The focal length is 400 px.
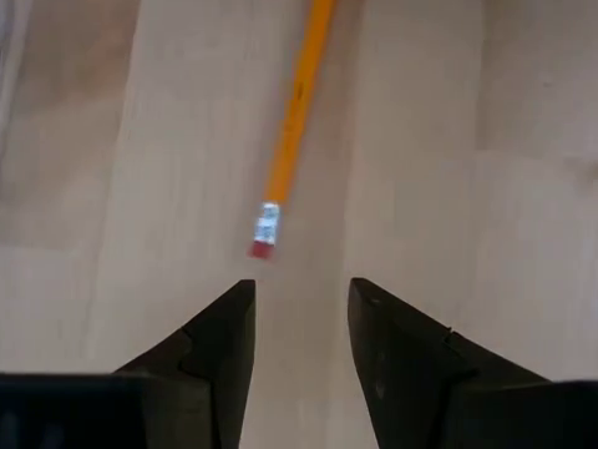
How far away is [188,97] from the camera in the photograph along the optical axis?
0.520 feet

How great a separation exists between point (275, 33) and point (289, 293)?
4.09 inches

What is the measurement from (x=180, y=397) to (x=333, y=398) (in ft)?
0.369

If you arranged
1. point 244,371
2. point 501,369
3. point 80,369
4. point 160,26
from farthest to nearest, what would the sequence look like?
point 160,26
point 80,369
point 244,371
point 501,369

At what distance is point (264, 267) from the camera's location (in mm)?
149

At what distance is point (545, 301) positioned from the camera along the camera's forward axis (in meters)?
0.149

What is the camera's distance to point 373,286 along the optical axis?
0.102m

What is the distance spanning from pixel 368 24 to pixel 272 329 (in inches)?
4.93

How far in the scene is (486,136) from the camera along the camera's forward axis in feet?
0.517

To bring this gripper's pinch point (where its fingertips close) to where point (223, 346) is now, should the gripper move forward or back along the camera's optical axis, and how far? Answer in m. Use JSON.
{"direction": "back", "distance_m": 0.042}

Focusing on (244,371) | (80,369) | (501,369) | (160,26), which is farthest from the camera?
(160,26)

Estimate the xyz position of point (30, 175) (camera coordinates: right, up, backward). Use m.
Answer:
(-0.108, 0.020, -0.153)

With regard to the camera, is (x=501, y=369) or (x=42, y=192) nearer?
(x=501, y=369)

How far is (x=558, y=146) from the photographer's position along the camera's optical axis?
15.7cm

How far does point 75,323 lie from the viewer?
0.145 meters

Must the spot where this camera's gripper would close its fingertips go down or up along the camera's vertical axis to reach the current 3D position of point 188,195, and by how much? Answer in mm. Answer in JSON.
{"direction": "up", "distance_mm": 31}

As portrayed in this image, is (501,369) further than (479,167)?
No

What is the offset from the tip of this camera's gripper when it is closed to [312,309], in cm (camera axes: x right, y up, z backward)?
(0.3, -1.1, -3.7)

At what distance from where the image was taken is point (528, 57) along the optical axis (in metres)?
0.162

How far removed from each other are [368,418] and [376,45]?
140 mm

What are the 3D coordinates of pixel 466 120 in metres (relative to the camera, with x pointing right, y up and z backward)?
(0.063, 0.039, -0.158)

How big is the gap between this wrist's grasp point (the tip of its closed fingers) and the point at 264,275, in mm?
42

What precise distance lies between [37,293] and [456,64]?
185 millimetres

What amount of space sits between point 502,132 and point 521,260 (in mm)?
48

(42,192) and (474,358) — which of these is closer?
(474,358)

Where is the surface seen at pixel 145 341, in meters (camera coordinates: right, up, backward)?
(-0.057, -0.043, -0.144)

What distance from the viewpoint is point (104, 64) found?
16.0cm
